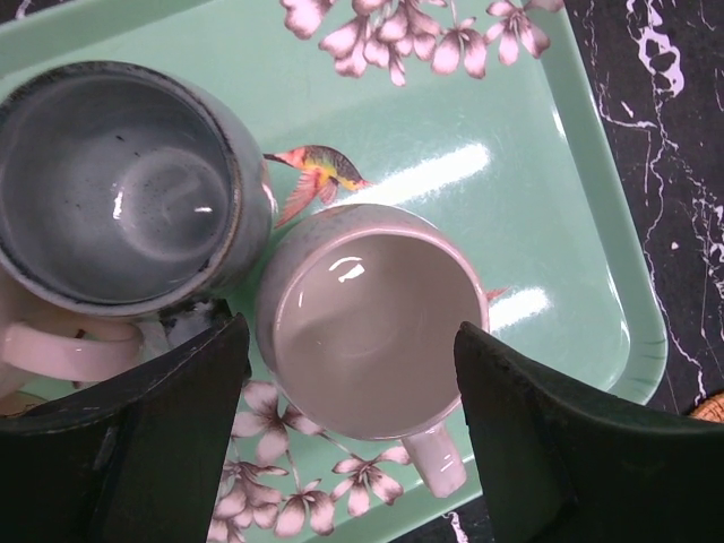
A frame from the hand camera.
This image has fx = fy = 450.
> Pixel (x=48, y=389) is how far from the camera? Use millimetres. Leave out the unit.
221
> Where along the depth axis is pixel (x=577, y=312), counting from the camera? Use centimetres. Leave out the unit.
26.3
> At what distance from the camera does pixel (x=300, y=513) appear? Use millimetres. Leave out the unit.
249
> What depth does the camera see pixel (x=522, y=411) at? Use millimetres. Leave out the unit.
88
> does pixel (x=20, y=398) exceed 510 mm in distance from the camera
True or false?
False.
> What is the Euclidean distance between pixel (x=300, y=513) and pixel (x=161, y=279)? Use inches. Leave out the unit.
5.9
